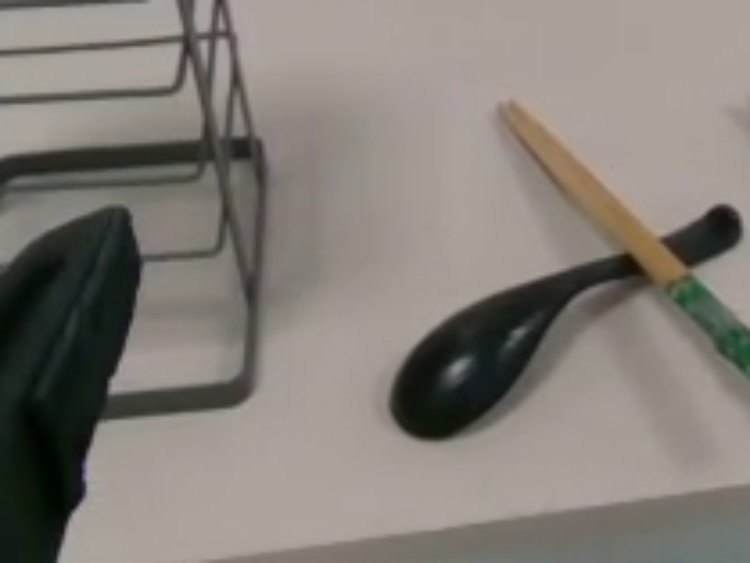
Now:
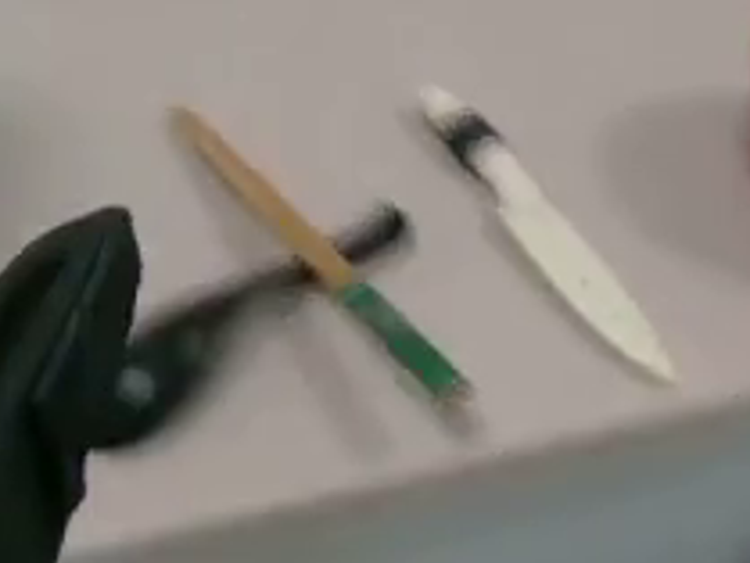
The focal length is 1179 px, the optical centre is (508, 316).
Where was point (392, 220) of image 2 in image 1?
[725, 219]
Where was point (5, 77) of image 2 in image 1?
[348, 70]
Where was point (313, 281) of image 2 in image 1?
[640, 276]
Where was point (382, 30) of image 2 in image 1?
[718, 25]
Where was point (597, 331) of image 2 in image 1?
out of view
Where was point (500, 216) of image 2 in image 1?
out of view
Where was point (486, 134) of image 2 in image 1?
out of view
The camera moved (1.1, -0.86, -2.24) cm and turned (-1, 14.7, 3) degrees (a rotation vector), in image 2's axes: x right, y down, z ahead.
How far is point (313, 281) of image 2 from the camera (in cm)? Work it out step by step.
Match in image 1: (640, 276)
Lens distortion: small
Without the rotation = (640, 276) rotated by (1, -14.7, -3) degrees = (333, 256)
Parallax in y = 256 - 281 = -25 px
Pixels from centre = 256 - 316 = -60 px
Depth = (focal length * move down - pixels from centre * move ahead) / parallax = (1179 * (-0.86) - (-60) * (-2.24)) / (-25) = (-1013.94 - 134.4) / (-25) = -1148.34 / (-25) = 45.9 cm
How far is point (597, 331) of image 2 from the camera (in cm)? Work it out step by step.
Match in image 1: out of view, so can't triangulate
Estimated depth: about 46.5 cm
